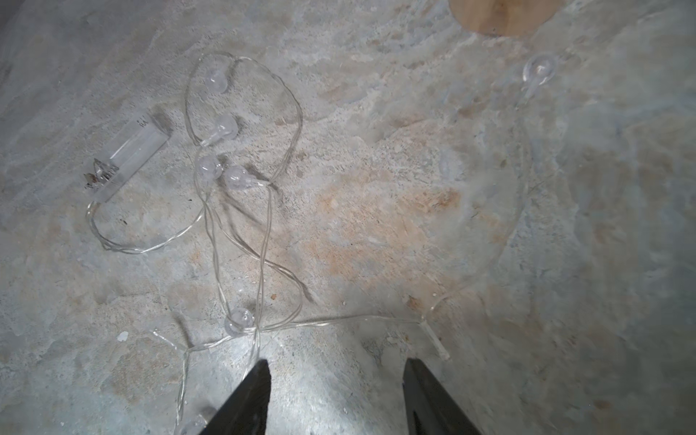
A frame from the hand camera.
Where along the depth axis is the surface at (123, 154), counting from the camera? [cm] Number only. 21.9
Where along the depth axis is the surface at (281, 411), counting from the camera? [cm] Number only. 14.5
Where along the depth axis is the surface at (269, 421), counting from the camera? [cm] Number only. 14.6
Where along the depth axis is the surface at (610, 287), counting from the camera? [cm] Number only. 12.7
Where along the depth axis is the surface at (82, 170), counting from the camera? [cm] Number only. 22.5
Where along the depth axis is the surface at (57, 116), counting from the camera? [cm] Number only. 24.9
